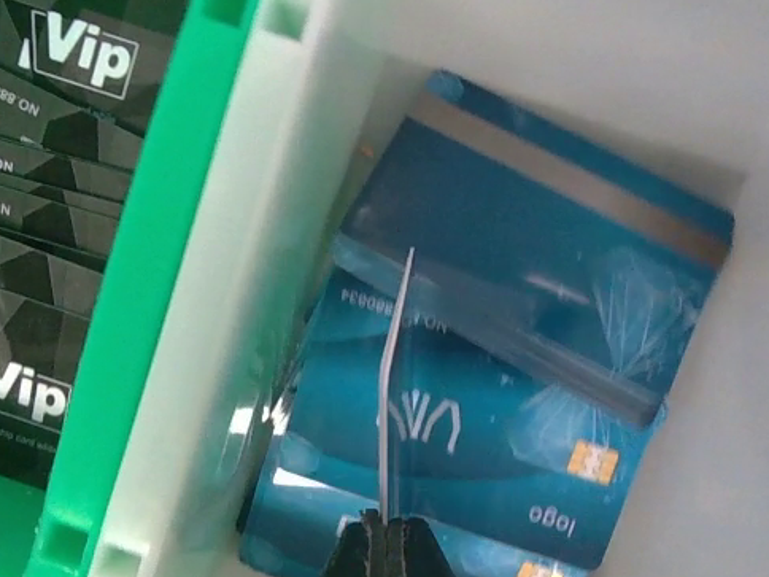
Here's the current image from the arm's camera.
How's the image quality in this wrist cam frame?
A bit soft and grainy
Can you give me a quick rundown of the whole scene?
A thin metal tool tip reaches up from the bottom edge over a few blue cards, at least one in a clear plastic sleeve, lying in a white container. Next to it on the left is a green container holding a pile of dark cards.
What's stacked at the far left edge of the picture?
Black cards with white lettering
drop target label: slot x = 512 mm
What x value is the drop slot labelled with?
The drop slot is labelled x = 512 mm.
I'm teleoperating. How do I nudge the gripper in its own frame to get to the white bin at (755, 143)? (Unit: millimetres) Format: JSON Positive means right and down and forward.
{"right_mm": 82, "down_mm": -50, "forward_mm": 71}
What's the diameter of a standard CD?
A standard CD is 120 mm across.
